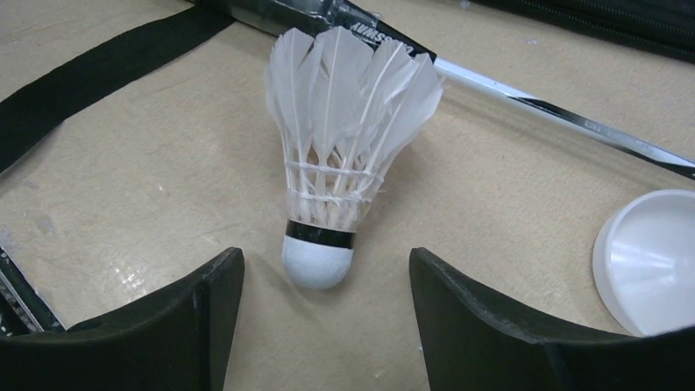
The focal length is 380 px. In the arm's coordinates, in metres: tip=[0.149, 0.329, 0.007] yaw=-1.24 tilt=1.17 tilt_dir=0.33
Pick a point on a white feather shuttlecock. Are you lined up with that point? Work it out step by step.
White feather shuttlecock: at (337, 149)
Going straight down, the gripper lands at: (326, 255)
Offset right in the picture ≈ 0.003 m
Offset up in the picture ≈ 0.028 m
Picture right, in the arm's axes = (cos(yaw), sin(yaw)) = (cos(-1.24), sin(-1.24)) = (0.325, -0.946)
Picture up, in the arm's axes = (-sin(yaw), cos(yaw)) = (0.946, 0.325)
Move = offset right × picture right + offset up × picture up = 0.003 × (0.325, -0.946) + 0.028 × (0.946, 0.325) = (0.027, 0.006) m
Goal = tip + move = (0.149, 0.329) + (0.027, 0.006) = (0.176, 0.335) m
Distance to move = √(0.027² + 0.006²) = 0.028 m
Lined up (within 0.02 m)? 0.028 ≥ 0.02, so no
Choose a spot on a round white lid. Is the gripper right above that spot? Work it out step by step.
Round white lid: at (648, 263)
Going straight down, the gripper lands at: (326, 255)
Offset right in the picture ≈ 0.132 m
Offset up in the picture ≈ -0.002 m
Picture right, in the arm's axes = (cos(yaw), sin(yaw)) = (cos(-1.24), sin(-1.24)) = (0.325, -0.946)
Picture up, in the arm's axes = (-sin(yaw), cos(yaw)) = (0.946, 0.325)
Move = offset right × picture right + offset up × picture up = 0.132 × (0.325, -0.946) + (-0.002) × (0.946, 0.325) = (0.041, -0.126) m
Goal = tip + move = (0.149, 0.329) + (0.041, -0.126) = (0.190, 0.203) m
Distance to move = √(0.041² + (-0.126)²) = 0.133 m
Lined up (within 0.02 m)? 0.133 ≥ 0.02, so no
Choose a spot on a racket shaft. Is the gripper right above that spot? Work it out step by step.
Racket shaft: at (513, 92)
Going straight down, the gripper lands at: (326, 255)
Offset right in the picture ≈ 0.078 m
Offset up in the picture ≈ 0.067 m
Picture right, in the arm's axes = (cos(yaw), sin(yaw)) = (cos(-1.24), sin(-1.24)) = (0.325, -0.946)
Picture up, in the arm's axes = (-sin(yaw), cos(yaw)) = (0.946, 0.325)
Move = offset right × picture right + offset up × picture up = 0.078 × (0.325, -0.946) + 0.067 × (0.946, 0.325) = (0.089, -0.052) m
Goal = tip + move = (0.149, 0.329) + (0.089, -0.052) = (0.238, 0.277) m
Distance to move = √(0.089² + (-0.052)²) = 0.103 m
Lined up (within 0.02 m)? 0.103 ≥ 0.02, so no
